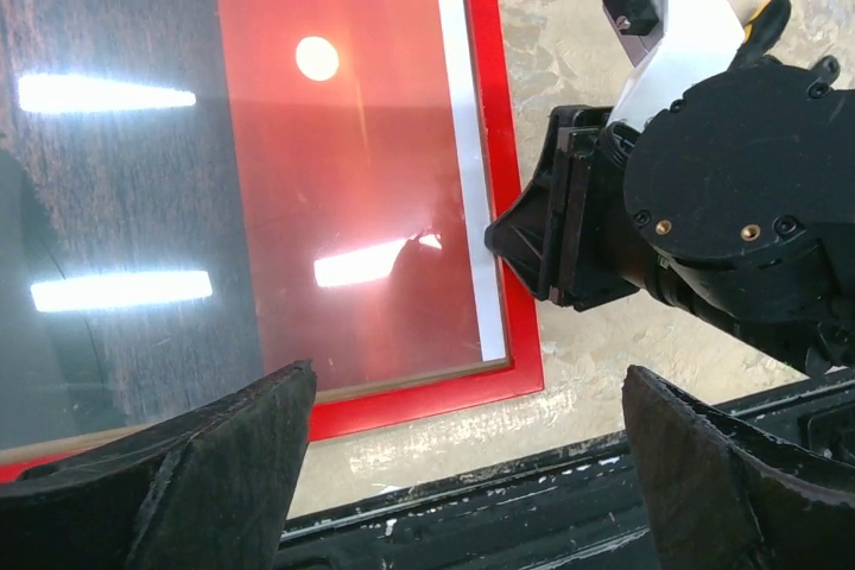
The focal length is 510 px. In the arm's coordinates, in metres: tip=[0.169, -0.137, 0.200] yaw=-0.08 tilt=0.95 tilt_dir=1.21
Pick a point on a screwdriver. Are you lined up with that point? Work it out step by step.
Screwdriver: pixel (760, 32)
Where the gripper would land if it went straight down: (376, 342)
Gap right in the picture ≈ 0.303 m
Gap up in the picture ≈ 0.252 m
Picture right, in the arm's axes = (cos(yaw), sin(yaw)) = (cos(-0.08), sin(-0.08)) = (0.997, -0.080)
Picture up, in the arm's axes = (-sin(yaw), cos(yaw)) = (0.080, 0.997)
Move = gap right × picture right + gap up × picture up = 0.303 × (0.997, -0.080) + 0.252 × (0.080, 0.997) = (0.322, 0.227) m
New position = tip + move = (0.169, -0.137) + (0.322, 0.227) = (0.491, 0.090) m
Length of the move = √(0.322² + 0.227²) = 0.394 m
Lined up (within 0.02 m)? 0.394 ≥ 0.02, so no
